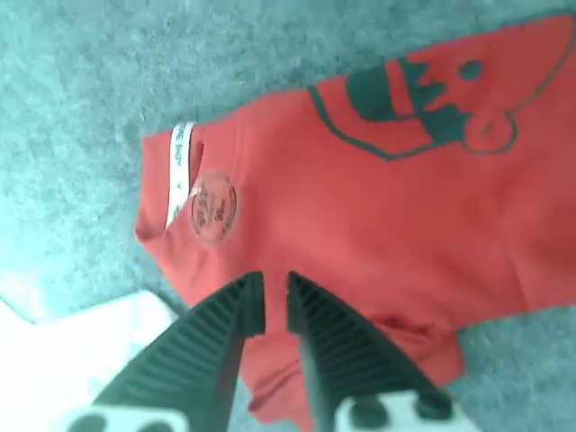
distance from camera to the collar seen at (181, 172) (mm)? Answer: 199
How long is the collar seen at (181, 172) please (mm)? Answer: 53
